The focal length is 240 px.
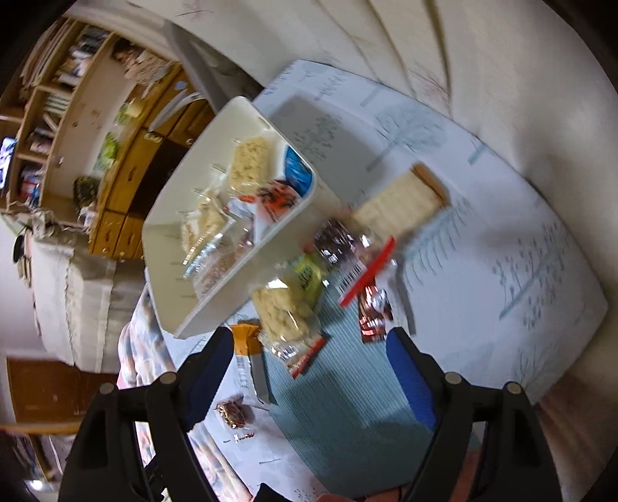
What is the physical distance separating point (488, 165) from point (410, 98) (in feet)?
0.454

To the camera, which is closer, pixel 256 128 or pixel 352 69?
pixel 352 69

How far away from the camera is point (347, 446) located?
0.770ft

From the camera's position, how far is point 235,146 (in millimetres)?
351

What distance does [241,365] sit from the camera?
0.302m

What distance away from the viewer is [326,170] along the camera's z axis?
0.951 ft

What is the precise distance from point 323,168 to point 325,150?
28 mm

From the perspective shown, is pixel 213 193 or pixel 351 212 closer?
pixel 351 212

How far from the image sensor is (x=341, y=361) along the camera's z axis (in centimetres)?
25.5

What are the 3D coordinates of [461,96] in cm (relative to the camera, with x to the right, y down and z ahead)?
(15.4, -17.3, 15.7)

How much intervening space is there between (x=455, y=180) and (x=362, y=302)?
169mm

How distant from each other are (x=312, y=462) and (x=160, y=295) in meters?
0.353

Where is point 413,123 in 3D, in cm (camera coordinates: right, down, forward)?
(12.9, -17.7, 23.5)

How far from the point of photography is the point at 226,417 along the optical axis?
29.8 cm

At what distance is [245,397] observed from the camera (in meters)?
0.298

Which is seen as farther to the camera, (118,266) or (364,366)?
(118,266)

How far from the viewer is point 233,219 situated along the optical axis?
0.305m

